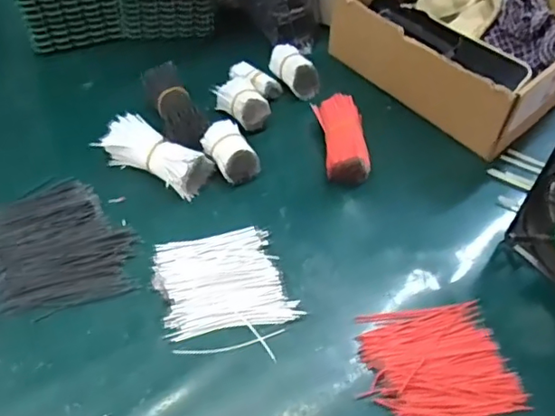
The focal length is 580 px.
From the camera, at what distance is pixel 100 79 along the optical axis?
0.599m

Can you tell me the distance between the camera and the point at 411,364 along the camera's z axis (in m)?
0.407

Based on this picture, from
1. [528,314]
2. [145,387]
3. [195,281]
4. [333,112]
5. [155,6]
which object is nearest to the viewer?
[145,387]

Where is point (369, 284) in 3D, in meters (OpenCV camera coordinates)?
(0.072, 0.060, 0.456)

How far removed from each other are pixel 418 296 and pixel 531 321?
0.377ft

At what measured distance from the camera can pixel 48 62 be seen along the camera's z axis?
604mm

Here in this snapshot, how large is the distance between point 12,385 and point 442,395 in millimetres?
292

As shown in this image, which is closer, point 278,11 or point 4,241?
point 4,241

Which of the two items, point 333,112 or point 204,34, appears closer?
point 333,112

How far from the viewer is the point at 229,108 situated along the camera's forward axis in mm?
557

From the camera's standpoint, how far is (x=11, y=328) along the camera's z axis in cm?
41.5

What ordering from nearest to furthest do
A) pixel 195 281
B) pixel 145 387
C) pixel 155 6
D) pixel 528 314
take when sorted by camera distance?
pixel 145 387
pixel 195 281
pixel 528 314
pixel 155 6

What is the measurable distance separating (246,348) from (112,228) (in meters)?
0.151

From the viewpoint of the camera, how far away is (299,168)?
0.530 metres

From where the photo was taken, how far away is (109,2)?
0.590m

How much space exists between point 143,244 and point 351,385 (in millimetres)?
196

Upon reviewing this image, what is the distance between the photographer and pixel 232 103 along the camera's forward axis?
549mm

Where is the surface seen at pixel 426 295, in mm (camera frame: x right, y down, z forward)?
(117, 69, 458)

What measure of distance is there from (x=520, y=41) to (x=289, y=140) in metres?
0.253

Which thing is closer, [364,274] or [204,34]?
[364,274]

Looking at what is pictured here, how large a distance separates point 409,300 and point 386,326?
0.034 metres

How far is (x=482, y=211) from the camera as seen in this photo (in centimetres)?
51.4

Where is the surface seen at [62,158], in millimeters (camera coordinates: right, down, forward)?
(-192, -44, 518)
